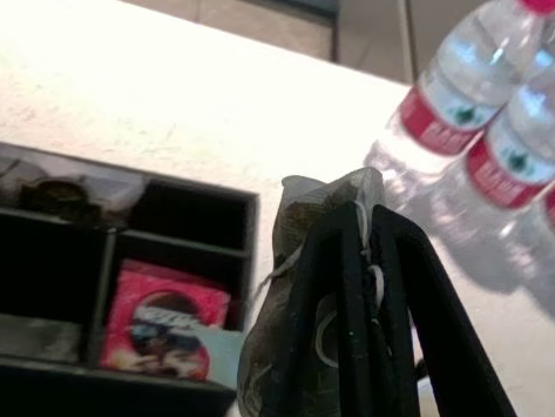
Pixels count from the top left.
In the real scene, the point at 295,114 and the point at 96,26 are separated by 17.9 cm, point to point.
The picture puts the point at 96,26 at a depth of 64.9 cm.
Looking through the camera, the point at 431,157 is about 60.4 cm away.
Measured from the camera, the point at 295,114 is 66.1 cm away.
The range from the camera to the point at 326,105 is 68.0 cm.
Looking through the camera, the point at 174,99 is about 62.8 cm away.
